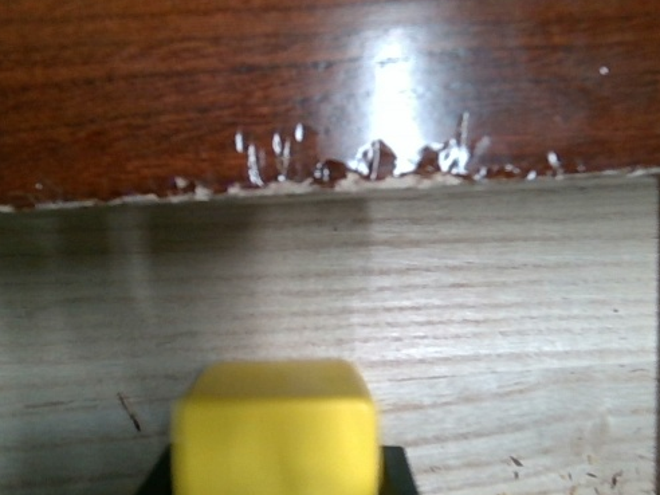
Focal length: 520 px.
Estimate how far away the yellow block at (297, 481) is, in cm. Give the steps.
Physical size ≈ 5.0 cm
Endpoints: (173, 481), (377, 481)
Apparent size = 377 - 173 = 204 px
Depth = focal length · physical size / apparent size = 520 · 5.0 / 204 = 12.7 cm
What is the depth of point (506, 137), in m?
0.09
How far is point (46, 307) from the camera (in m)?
0.17
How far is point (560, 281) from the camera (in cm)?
18.7
